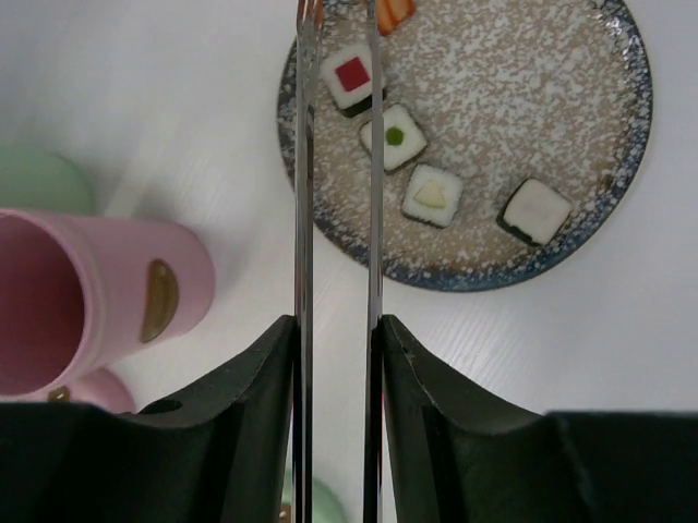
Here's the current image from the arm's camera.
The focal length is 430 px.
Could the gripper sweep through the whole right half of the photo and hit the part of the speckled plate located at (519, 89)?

yes

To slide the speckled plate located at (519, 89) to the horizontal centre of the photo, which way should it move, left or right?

left

